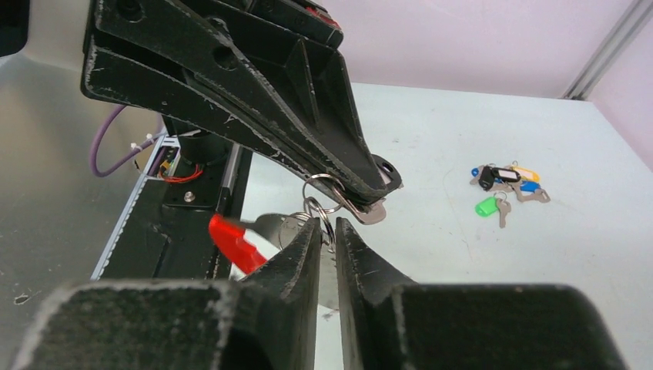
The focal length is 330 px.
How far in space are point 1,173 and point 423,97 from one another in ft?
2.301

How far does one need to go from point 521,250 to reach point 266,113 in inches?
17.78

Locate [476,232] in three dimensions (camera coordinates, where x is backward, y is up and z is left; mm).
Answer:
(-468, -65, -208)

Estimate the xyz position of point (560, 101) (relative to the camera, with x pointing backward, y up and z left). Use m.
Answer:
(-0.704, 0.183, -0.496)

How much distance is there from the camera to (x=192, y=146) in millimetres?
451

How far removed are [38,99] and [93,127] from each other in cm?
13.1

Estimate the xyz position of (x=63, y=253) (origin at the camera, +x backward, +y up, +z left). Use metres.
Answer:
(-0.390, -0.080, 0.317)

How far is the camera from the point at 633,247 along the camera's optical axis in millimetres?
473

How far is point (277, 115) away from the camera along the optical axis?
0.417 ft

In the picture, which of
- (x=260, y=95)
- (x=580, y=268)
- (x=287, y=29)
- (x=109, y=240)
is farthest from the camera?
(x=580, y=268)

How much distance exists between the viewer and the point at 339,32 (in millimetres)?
162

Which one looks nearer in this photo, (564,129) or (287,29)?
(287,29)

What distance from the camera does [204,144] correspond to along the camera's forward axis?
455 mm

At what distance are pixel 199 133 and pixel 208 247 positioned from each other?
0.152m

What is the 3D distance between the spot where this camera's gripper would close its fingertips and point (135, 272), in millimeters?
332

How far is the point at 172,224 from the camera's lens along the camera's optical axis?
42.5cm

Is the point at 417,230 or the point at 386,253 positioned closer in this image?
the point at 386,253

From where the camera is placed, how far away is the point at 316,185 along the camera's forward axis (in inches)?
5.43

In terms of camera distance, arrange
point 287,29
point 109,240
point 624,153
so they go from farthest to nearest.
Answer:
point 624,153 > point 109,240 > point 287,29

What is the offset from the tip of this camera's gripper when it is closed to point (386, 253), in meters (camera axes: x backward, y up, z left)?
(-0.284, -0.071, -0.075)

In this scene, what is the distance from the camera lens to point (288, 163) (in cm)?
13.8

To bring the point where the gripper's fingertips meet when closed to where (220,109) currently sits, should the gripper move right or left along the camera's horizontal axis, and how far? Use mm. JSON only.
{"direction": "left", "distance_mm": 43}

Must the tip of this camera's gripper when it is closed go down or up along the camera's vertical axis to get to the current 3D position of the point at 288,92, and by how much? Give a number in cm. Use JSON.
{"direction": "up", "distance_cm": 5.8}

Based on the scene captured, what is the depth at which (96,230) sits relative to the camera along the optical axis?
414mm

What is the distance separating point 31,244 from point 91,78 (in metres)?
0.398

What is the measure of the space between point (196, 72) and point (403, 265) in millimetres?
364

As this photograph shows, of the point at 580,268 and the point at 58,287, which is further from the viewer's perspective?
the point at 580,268
